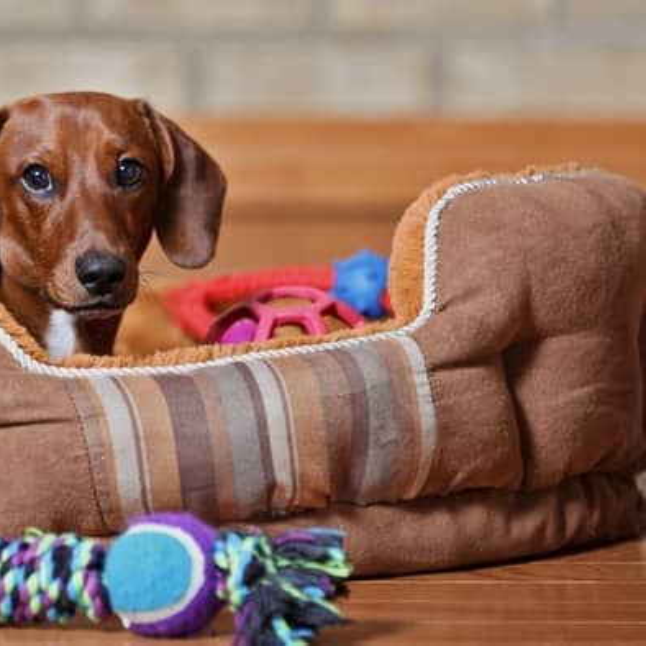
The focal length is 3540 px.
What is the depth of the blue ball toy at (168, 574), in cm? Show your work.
Edge pixels: (161, 513), (161, 637)
Actual size: about 5.8 cm
Size in pixels = 637 - 513 = 124 px
Distance = focal length * actual size / size in pixels = 3540 * 5.8 / 124 = 165.6 cm
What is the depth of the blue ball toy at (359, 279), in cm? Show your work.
Edge pixels: (365, 248), (365, 318)
Actual size: about 4.1 cm
Size in pixels = 318 - 248 = 70 px
Distance = focal length * actual size / size in pixels = 3540 * 4.1 / 70 = 207.3 cm
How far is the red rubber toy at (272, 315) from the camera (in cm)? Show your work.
Edge pixels: (204, 339), (363, 321)
Actual size: about 9.0 cm
Size in pixels = sqrt((363 - 204)^2 + (339 - 321)^2) = 160 px
Distance = focal length * actual size / size in pixels = 3540 * 9.0 / 160 = 199.1 cm
